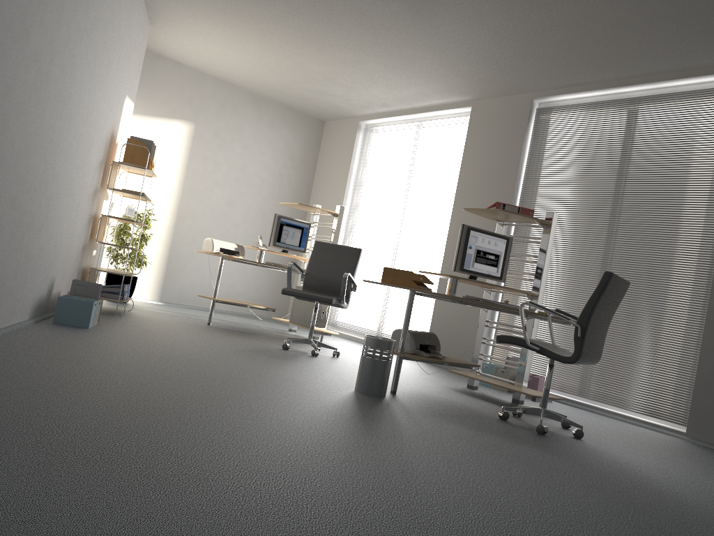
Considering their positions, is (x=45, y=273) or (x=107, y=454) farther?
(x=45, y=273)

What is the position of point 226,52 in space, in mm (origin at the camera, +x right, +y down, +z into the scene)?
(-1468, -2428, 6980)

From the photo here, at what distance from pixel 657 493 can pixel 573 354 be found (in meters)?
1.06

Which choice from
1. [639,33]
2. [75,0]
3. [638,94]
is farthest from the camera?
[638,94]

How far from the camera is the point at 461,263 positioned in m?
4.81

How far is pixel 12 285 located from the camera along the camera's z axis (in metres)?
3.70

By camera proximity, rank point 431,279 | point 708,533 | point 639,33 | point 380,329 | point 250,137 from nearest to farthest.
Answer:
point 708,533 → point 639,33 → point 431,279 → point 380,329 → point 250,137

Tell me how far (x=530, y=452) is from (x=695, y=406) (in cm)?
231

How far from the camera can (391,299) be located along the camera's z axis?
24.8ft

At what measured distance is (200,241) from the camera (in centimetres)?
807

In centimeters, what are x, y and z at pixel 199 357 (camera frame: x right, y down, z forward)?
(-106, 60, 417)

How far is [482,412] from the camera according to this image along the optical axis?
13.7 feet

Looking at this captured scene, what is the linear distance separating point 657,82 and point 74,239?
515 centimetres

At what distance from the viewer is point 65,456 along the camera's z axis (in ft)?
6.04

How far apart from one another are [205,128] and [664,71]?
209 inches

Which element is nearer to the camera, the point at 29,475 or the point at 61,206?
the point at 29,475

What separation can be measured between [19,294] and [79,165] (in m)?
1.30

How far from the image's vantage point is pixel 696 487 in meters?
3.12

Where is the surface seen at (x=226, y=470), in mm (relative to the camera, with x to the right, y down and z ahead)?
(-423, 653, 2000)

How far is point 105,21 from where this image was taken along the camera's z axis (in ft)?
15.2

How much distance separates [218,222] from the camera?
323 inches

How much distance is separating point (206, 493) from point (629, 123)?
5.19 meters

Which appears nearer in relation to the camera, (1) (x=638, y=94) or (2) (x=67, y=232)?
(2) (x=67, y=232)
